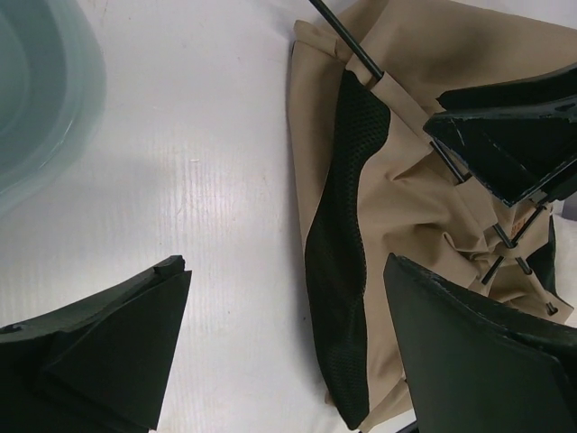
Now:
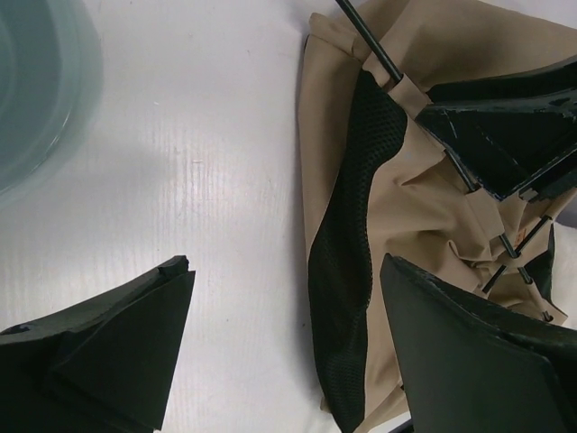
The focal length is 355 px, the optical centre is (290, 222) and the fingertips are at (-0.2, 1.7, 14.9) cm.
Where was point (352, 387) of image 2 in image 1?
[355, 378]
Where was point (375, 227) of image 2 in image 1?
[370, 222]
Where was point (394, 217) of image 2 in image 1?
[388, 212]
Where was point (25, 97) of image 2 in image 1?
[36, 105]
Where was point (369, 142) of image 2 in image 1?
[354, 137]
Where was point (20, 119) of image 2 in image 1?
[31, 124]
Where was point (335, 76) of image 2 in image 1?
[321, 77]
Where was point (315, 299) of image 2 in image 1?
[313, 291]
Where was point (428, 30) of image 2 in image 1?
[407, 30]
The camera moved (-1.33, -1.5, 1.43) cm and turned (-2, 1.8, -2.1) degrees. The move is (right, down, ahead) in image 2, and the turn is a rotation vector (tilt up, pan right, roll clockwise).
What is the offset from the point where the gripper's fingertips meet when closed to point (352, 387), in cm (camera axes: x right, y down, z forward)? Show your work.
In image 1: (355, 378)
Lens distortion: small
With the camera's turn undone = (355, 378) rotated by (2, -1.8, 2.1) degrees = (337, 365)
Parallax in y = 365 - 387 = -22 px
Pixels from centre = 365 - 222 = 143 px
Depth = (focal length * move down - pixels from centre * move ahead) / parallax = (355 * (-1.5) - 143 * 1.43) / (-22) = (-532.5 - 204.49) / (-22) = -736.99 / (-22) = 33.5 cm
Right of the camera = (x - centre x) * depth / focal length = (352 - 290) * 33.5 / 355 = 5.9 cm
Down from the camera = (y - centre y) * depth / focal length = (387 - 222) * 33.5 / 355 = 15.6 cm
Offset = (right, down, depth) - fingertips = (5.9, 15.6, 33.5) - (-0.2, 1.7, 14.9) = (6.1, 13.9, 18.6) cm
Between the fingers? no
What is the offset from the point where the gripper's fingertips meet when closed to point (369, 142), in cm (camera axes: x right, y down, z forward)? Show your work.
In image 1: (354, 137)
Lens distortion: small
With the camera's turn undone = (354, 137) rotated by (2, -1.8, 2.1) degrees = (346, 126)
Parallax in x = 346 - 369 = -23 px
Pixels from centre = 346 - 290 = 56 px
Depth = (focal length * move right - pixels from centre * move ahead) / parallax = (355 * (-1.33) - 56 * 1.43) / (-23) = (-472.15 - 80.08) / (-23) = -552.23 / (-23) = 24.0 cm
Right of the camera = (x - centre x) * depth / focal length = (369 - 290) * 24.0 / 355 = 5.3 cm
Down from the camera = (y - centre y) * depth / focal length = (142 - 222) * 24.0 / 355 = -5.4 cm
Offset = (right, down, depth) - fingertips = (5.3, -5.4, 24.0) - (-0.2, 1.7, 14.9) = (5.5, -7.1, 9.1) cm
Between the fingers? no
